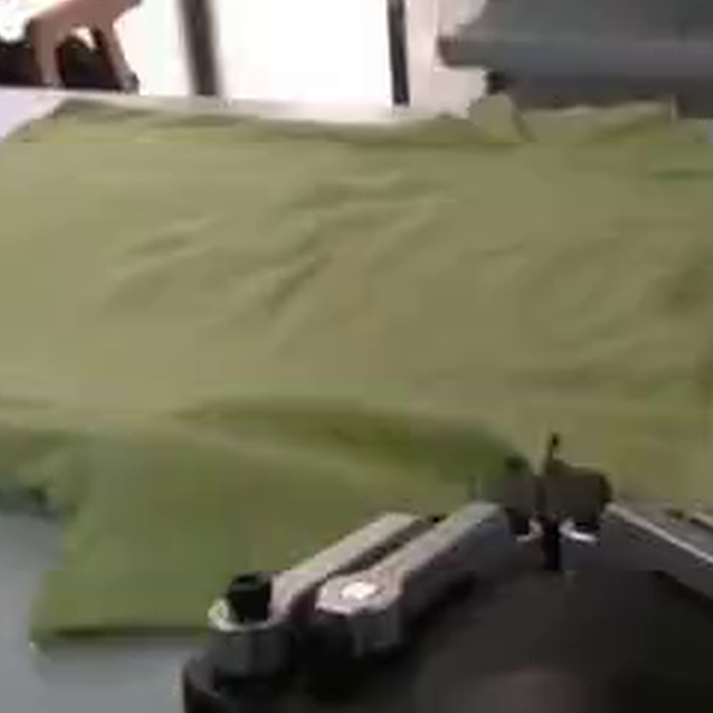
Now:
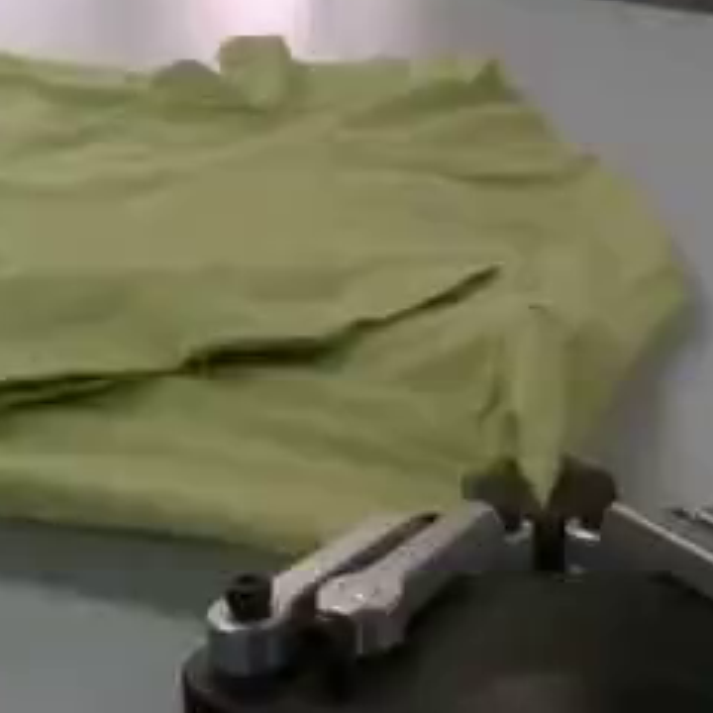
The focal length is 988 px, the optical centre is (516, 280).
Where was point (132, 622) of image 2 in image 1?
out of view
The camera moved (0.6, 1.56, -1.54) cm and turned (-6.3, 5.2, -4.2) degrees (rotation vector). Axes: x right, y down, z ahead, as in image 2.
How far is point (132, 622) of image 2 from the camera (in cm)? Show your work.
Match in image 1: out of view, so can't triangulate
Estimated depth ≈ 21.3 cm
